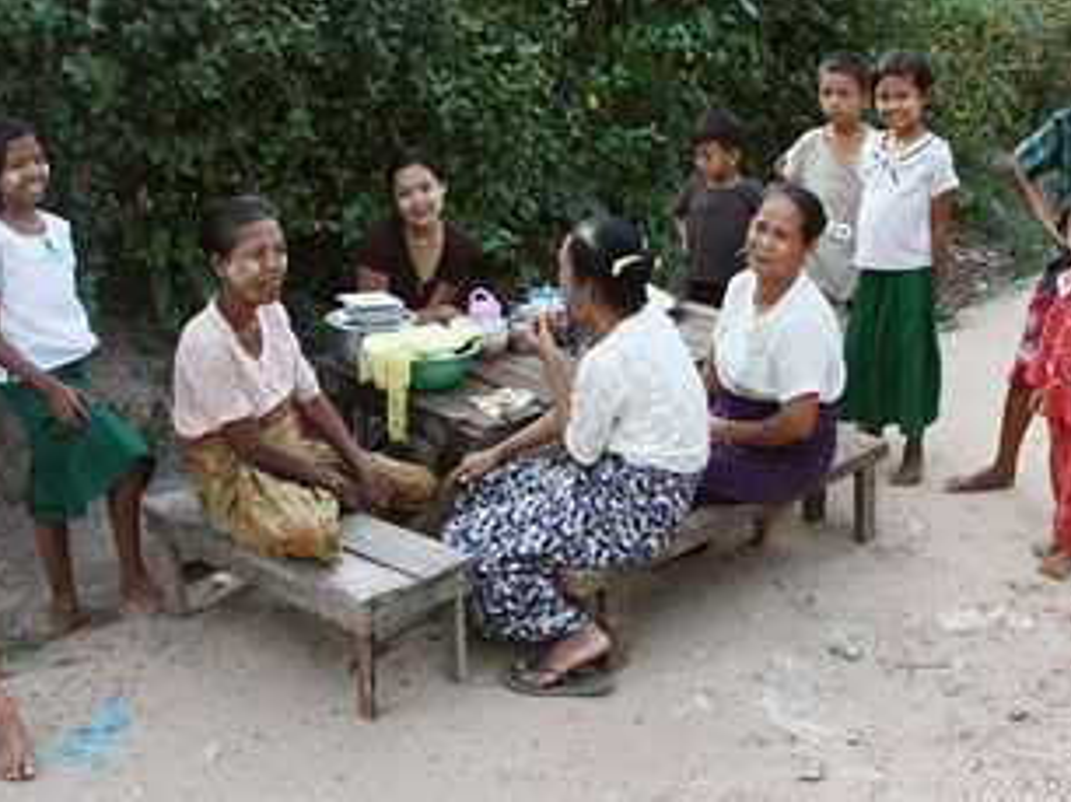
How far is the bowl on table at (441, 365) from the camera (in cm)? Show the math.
Endpoints: (410, 374), (480, 352)
Actual size ≈ 23.8 cm
Size in the image = √((480 - 410)² + (374 - 352)²) = 73 px
Focal length ≈ 1440 px
Depth = focal length × actual size / size in the image = 1440 × 23.8 / 73 = 469.5 cm
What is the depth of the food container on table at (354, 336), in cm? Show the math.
Endpoints: (328, 312), (405, 323)
Actual size ≈ 26.0 cm
Size in the image = √((405 - 328)² + (323 - 312)²) = 78 px
Depth = focal length × actual size / size in the image = 1440 × 26.0 / 78 = 480.0 cm
